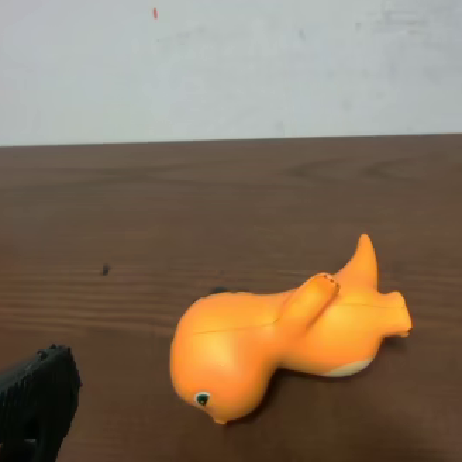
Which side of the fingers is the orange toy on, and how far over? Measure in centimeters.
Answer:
1.5 to the right
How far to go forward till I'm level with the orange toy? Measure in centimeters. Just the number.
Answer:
12.6
